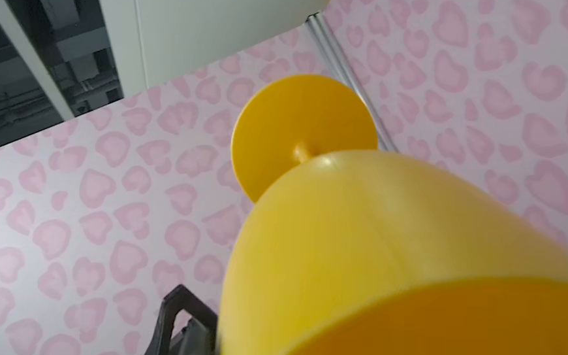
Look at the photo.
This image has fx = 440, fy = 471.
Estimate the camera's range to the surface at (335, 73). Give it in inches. approximately 40.0 in
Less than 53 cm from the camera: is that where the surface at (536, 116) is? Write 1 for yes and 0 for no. 0
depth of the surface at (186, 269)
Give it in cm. approximately 87.5 cm
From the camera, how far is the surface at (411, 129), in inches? approximately 36.6 in
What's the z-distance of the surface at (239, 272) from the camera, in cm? approximately 9.8 cm
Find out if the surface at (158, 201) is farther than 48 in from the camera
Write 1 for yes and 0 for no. 0
